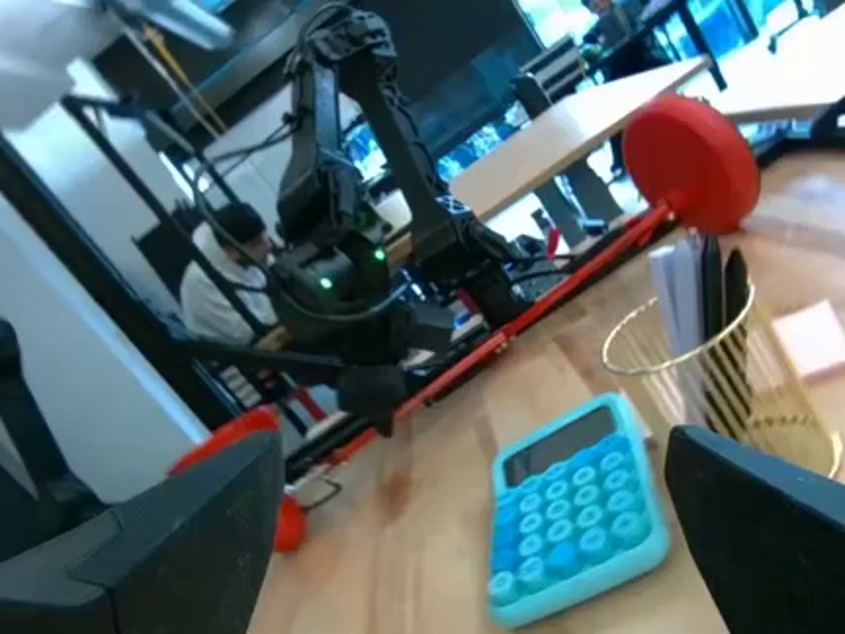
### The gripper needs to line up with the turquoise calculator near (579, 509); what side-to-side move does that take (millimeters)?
73 millimeters right

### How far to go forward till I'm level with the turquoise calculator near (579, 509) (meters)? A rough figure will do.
roughly 0.22 meters

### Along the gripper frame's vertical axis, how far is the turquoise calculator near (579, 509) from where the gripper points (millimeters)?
164 millimeters down

